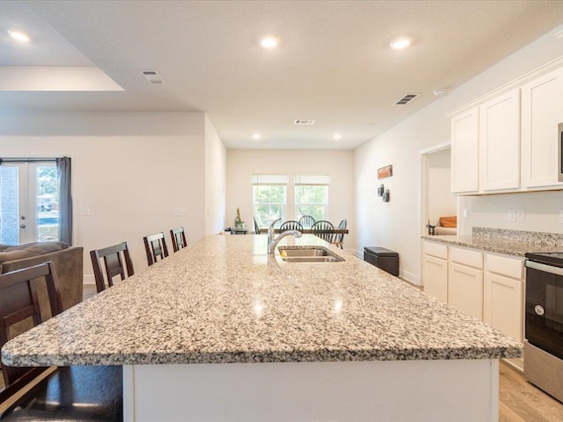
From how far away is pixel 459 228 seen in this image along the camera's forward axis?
3612 mm

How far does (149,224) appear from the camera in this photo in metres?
4.46

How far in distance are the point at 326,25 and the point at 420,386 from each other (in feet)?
8.29

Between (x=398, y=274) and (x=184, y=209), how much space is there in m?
3.85

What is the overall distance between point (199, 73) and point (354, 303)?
10.1 feet

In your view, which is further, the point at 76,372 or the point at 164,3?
the point at 164,3

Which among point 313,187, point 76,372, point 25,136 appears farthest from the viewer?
point 313,187

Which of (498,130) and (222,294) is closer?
(222,294)

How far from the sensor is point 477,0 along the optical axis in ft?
6.95

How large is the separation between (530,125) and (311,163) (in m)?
5.46

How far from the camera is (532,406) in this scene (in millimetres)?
1838

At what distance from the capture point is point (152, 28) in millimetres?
2336

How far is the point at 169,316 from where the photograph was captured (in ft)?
2.66

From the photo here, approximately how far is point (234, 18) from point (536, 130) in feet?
8.08

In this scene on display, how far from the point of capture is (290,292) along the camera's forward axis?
1.07 metres

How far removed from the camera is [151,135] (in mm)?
4463

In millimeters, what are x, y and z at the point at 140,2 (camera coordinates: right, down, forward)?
(-1005, -1488, 2031)

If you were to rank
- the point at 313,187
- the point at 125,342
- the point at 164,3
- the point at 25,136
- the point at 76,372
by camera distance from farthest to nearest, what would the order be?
the point at 313,187, the point at 25,136, the point at 164,3, the point at 76,372, the point at 125,342

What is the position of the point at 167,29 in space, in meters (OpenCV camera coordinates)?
(-0.94, -1.50, 2.35)

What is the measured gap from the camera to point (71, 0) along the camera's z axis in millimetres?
1994

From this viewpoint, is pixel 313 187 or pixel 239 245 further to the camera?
pixel 313 187

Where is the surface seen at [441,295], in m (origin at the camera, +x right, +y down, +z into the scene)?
(1.57, 0.84, 2.95)

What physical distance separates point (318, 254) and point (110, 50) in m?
2.68
